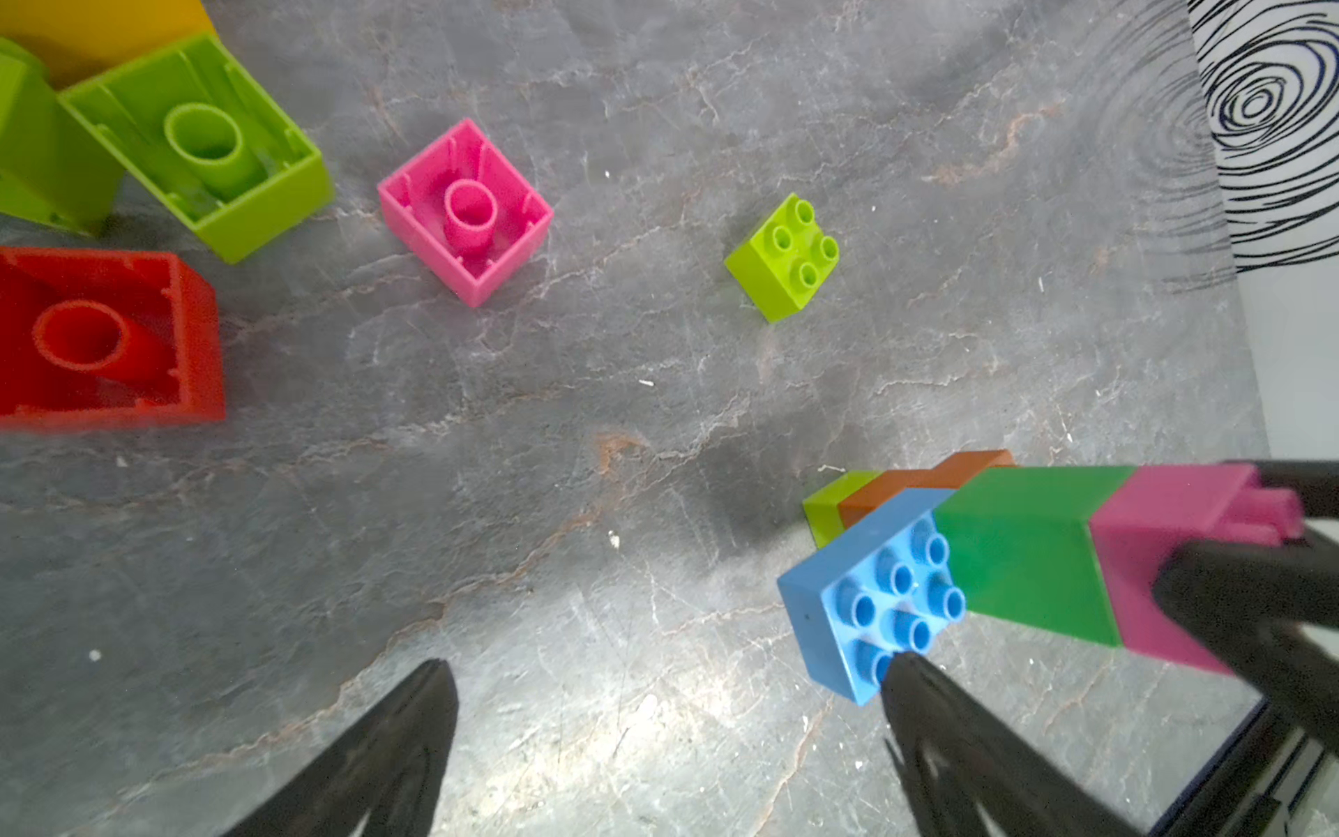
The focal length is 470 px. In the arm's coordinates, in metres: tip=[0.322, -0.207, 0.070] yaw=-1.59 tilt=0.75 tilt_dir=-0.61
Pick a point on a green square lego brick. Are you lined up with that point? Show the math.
Green square lego brick: at (1011, 521)
Where the gripper would land if it went straight down: (575, 613)
Offset right in the picture ≈ 0.090 m
Offset up in the picture ≈ 0.029 m
Picture right, in the arm's axes = (cos(yaw), sin(yaw)) = (cos(-1.59), sin(-1.59)) = (-0.019, -1.000)
Picture up, in the arm's axes = (-sin(yaw), cos(yaw)) = (1.000, -0.019)
Move = offset right × picture right + offset up × picture up = 0.090 × (-0.019, -1.000) + 0.029 × (1.000, -0.019) = (0.027, -0.091) m
Target = tip + move = (0.322, -0.207) + (0.027, -0.091) = (0.349, -0.298) m
Length of the move = √(0.027² + (-0.091)²) = 0.095 m
Lined up (within 0.02 m)? 0.095 ≥ 0.02, so no
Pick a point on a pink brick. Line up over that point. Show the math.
Pink brick: at (462, 207)
Where the gripper would land if it went straight down: (575, 613)
Offset right in the picture ≈ -0.040 m
Offset up in the picture ≈ 0.110 m
Picture right, in the arm's axes = (cos(yaw), sin(yaw)) = (cos(-1.59), sin(-1.59)) = (-0.019, -1.000)
Picture up, in the arm's axes = (-sin(yaw), cos(yaw)) = (1.000, -0.019)
Move = offset right × picture right + offset up × picture up = -0.040 × (-0.019, -1.000) + 0.110 × (1.000, -0.019) = (0.111, 0.038) m
Target = tip + move = (0.322, -0.207) + (0.111, 0.038) = (0.433, -0.169) m
Length of the move = √(0.111² + 0.038²) = 0.117 m
Lined up already (within 0.02 m)? 0.117 ≥ 0.02, so no
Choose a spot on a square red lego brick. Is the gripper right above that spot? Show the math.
Square red lego brick: at (109, 318)
Where the gripper would land if it went straight down: (575, 613)
Offset right in the picture ≈ -0.104 m
Offset up in the picture ≈ 0.069 m
Picture right, in the arm's axes = (cos(yaw), sin(yaw)) = (cos(-1.59), sin(-1.59)) = (-0.019, -1.000)
Picture up, in the arm's axes = (-sin(yaw), cos(yaw)) = (1.000, -0.019)
Move = offset right × picture right + offset up × picture up = -0.104 × (-0.019, -1.000) + 0.069 × (1.000, -0.019) = (0.071, 0.103) m
Target = tip + move = (0.322, -0.207) + (0.071, 0.103) = (0.393, -0.104) m
Length of the move = √(0.071² + 0.103²) = 0.125 m
Lined up (within 0.02 m)? 0.125 ≥ 0.02, so no
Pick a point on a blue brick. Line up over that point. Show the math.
Blue brick: at (872, 597)
Where the gripper would land if it went straight down: (575, 613)
Offset right in the picture ≈ 0.064 m
Offset up in the picture ≈ 0.009 m
Picture right, in the arm's axes = (cos(yaw), sin(yaw)) = (cos(-1.59), sin(-1.59)) = (-0.019, -1.000)
Picture up, in the arm's axes = (-sin(yaw), cos(yaw)) = (1.000, -0.019)
Move = offset right × picture right + offset up × picture up = 0.064 × (-0.019, -1.000) + 0.009 × (1.000, -0.019) = (0.008, -0.064) m
Target = tip + move = (0.322, -0.207) + (0.008, -0.064) = (0.330, -0.271) m
Length of the move = √(0.008² + (-0.064)²) = 0.064 m
Lined up already (within 0.02 m)? 0.064 ≥ 0.02, so no
